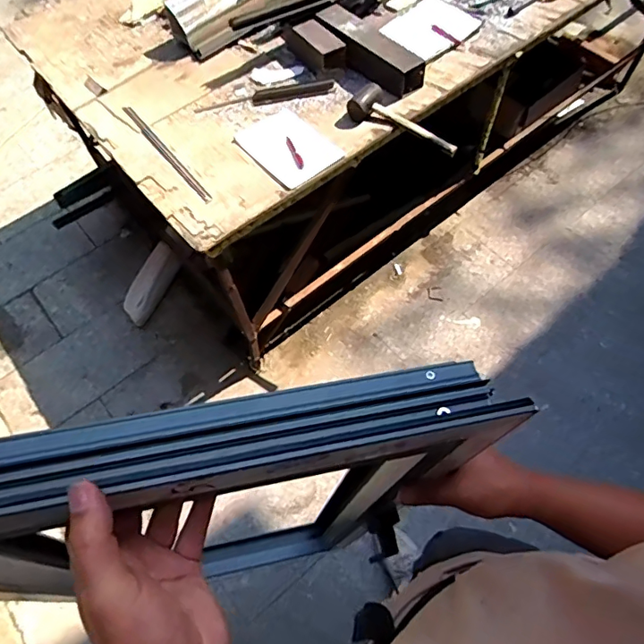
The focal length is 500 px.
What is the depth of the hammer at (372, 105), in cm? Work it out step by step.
Edge pixels: (363, 87), (452, 156)
Real span across the view ≈ 28.4 cm
Span in the image = √((452 - 363)² + (156 - 87)²) = 113 px
Depth = focal length × real span / span in the image = 500 × 28.4 / 113 = 125.7 cm
